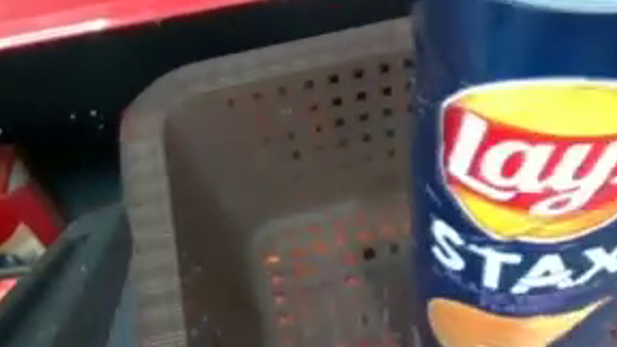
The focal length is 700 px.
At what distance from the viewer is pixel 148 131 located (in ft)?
0.929

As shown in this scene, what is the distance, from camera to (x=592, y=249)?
0.519ft

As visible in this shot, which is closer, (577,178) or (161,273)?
(577,178)

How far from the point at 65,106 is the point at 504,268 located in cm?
51.0

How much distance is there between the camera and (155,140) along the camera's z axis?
280 mm

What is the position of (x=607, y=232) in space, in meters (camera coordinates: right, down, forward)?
(0.067, 0.013, 0.154)

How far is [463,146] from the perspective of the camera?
14.6 centimetres

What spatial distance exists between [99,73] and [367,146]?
1.090 feet

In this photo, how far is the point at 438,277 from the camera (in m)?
0.192

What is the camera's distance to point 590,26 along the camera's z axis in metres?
0.112

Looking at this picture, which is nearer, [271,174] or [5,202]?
[271,174]

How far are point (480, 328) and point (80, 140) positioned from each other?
0.512 metres

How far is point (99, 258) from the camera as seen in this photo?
0.360ft

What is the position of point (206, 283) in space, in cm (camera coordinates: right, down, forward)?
(-3.8, 4.2, 26.4)

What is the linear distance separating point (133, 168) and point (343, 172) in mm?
99

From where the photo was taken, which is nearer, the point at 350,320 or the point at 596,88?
the point at 596,88

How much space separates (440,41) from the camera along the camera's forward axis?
0.134m
